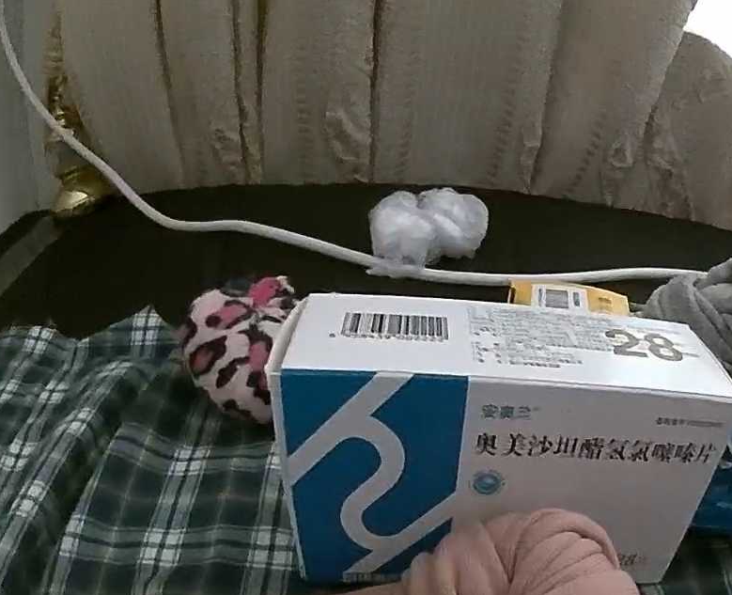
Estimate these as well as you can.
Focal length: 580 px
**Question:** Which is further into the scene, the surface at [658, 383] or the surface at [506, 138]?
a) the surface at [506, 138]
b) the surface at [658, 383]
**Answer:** a) the surface at [506, 138]

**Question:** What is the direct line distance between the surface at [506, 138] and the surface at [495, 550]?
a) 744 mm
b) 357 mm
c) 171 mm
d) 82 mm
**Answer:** b) 357 mm

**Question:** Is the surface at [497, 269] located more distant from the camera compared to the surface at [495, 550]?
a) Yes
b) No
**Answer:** a) Yes

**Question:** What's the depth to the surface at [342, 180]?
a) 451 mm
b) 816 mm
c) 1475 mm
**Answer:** a) 451 mm

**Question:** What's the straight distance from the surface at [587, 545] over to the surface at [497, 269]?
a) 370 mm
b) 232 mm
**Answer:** b) 232 mm

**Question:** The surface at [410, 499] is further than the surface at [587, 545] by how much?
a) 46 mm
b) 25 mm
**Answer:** b) 25 mm

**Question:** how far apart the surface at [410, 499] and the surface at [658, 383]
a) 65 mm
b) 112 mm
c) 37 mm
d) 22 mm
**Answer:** a) 65 mm

